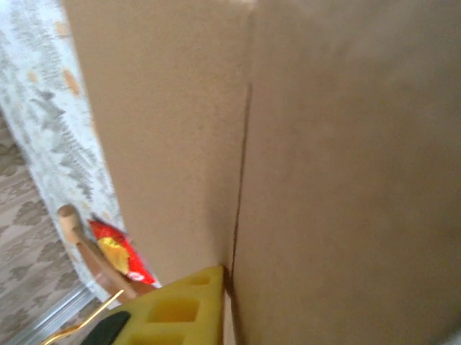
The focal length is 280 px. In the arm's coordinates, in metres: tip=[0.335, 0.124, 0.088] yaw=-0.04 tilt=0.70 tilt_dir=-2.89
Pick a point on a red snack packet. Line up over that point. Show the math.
Red snack packet: pixel (117, 249)
Where the gripper would land: (327, 173)
Error right in the picture ≈ -0.240 m
Error up in the picture ≈ -0.216 m
Picture right, in the arm's axes = (cos(yaw), sin(yaw)) = (cos(-0.04), sin(-0.04)) = (0.999, -0.040)
Picture up, in the arm's axes = (-sin(yaw), cos(yaw)) = (0.040, 0.999)
Move = error right × picture right + error up × picture up = -0.240 × (0.999, -0.040) + (-0.216) × (0.040, 0.999) = (-0.248, -0.206) m
Target = tip + move = (0.335, 0.124) + (-0.248, -0.206) = (0.087, -0.082) m
Length of the move = √((-0.248)² + (-0.206)²) = 0.322 m
Already lined up (within 0.02 m)? 0.322 ≥ 0.02, so no
